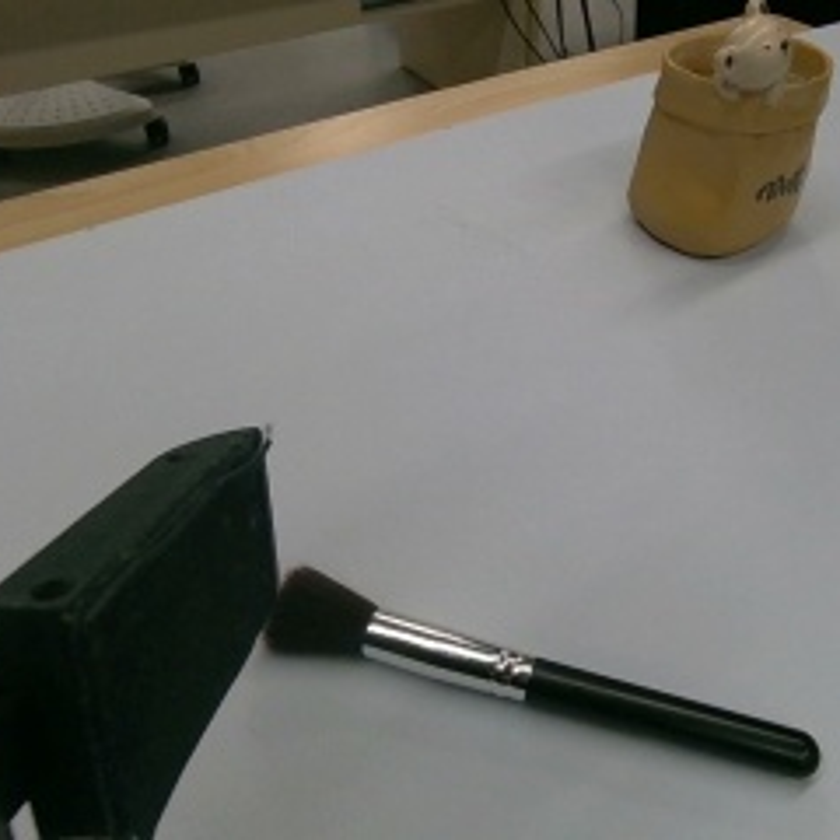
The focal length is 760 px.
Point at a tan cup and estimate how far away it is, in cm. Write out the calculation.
Location: (726, 148)
Edges: (649, 122), (809, 164)
Apparent span = √((809 − 649)² + (164 − 122)²) = 165 px
Physical span ≈ 7.3 cm
Distance from the camera = focal length × physical span ÷ apparent span = 760 × 7.3 ÷ 165 = 33.6 cm
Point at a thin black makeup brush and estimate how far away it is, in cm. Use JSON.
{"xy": [327, 621], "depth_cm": 20.4}
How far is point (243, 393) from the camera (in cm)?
28.2
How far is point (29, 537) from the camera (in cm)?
23.3
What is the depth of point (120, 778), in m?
0.064
